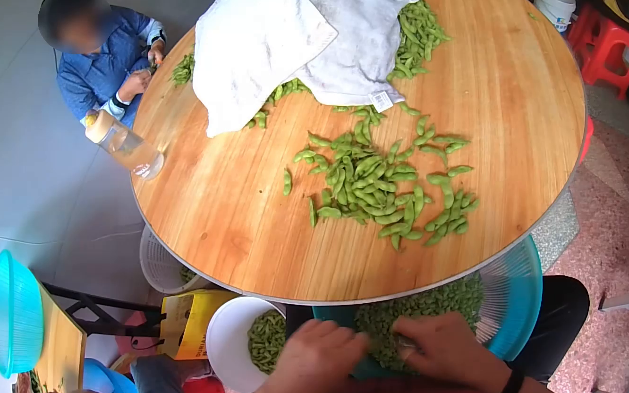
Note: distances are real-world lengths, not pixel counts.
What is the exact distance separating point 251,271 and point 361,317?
288 mm

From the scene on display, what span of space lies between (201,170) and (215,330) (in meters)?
0.52

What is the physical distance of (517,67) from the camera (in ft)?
1.40

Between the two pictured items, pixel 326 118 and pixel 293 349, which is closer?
pixel 293 349

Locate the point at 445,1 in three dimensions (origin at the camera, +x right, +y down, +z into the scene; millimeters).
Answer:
(323, -497, 559)

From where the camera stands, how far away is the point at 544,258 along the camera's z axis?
86.8 cm

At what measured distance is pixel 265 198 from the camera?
1.491 ft

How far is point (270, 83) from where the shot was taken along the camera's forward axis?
0.49 m

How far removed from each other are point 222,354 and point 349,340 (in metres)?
0.65

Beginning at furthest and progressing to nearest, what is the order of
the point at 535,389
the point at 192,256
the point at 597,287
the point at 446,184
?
the point at 597,287 → the point at 192,256 → the point at 446,184 → the point at 535,389

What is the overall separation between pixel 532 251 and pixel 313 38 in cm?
51.2

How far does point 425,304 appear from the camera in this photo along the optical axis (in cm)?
53.4

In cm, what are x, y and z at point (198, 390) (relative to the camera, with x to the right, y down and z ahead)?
(-48.3, 78.0, 92.2)

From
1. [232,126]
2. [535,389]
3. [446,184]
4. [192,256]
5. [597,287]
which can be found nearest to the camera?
[535,389]

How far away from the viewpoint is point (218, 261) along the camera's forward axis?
43.2 centimetres

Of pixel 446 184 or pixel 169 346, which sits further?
pixel 169 346

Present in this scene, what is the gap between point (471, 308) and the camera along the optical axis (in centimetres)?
50.2

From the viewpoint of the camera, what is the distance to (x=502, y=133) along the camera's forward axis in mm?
385

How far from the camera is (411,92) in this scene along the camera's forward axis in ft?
1.52

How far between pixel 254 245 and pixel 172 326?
0.71 metres

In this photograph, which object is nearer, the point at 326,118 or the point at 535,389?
the point at 535,389

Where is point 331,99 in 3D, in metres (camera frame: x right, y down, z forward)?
(0.029, -0.165, 0.476)

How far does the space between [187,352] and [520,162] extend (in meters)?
1.01
